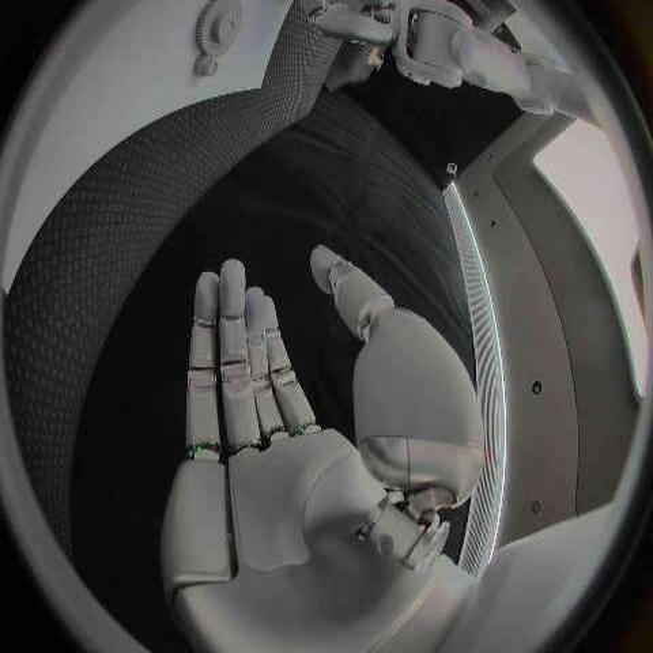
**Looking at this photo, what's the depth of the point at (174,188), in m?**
around 0.173 m

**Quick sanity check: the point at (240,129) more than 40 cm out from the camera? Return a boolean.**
false

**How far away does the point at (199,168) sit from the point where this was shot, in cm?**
around 20.1 cm

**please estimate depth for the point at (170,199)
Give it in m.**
around 0.176 m

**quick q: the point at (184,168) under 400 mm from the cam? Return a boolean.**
true

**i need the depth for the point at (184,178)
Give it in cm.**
around 18.2 cm

